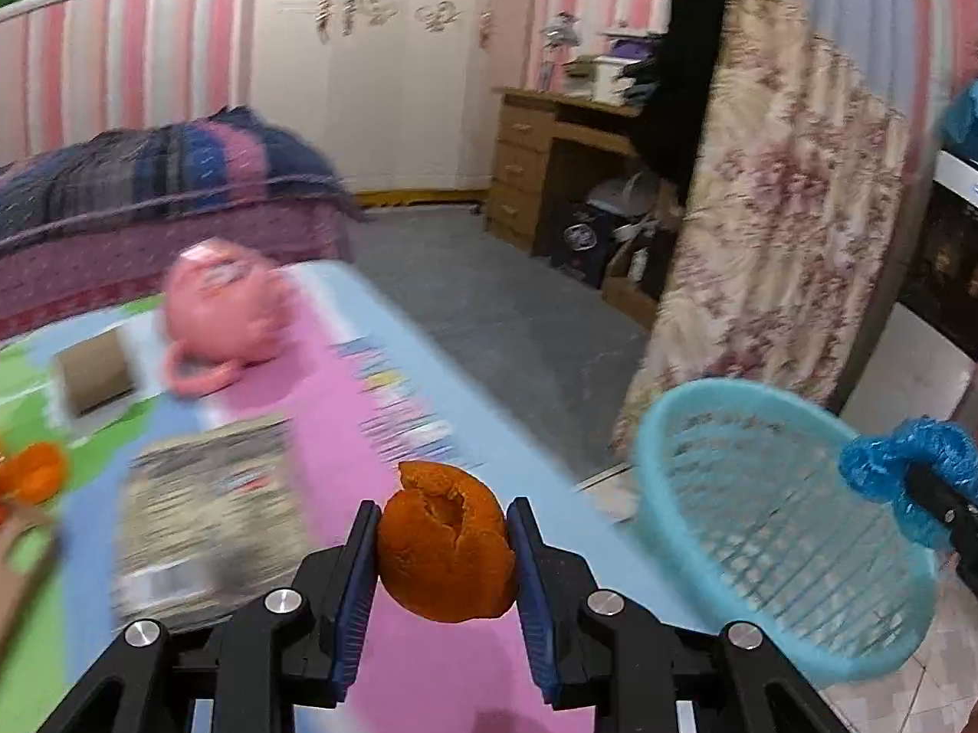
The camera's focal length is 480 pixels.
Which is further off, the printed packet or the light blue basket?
the light blue basket
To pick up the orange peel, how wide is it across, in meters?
approx. 0.031 m
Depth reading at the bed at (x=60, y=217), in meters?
approx. 0.694 m
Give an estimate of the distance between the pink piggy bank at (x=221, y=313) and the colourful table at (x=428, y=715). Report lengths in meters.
approx. 0.241 m
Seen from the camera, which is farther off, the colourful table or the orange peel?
the colourful table
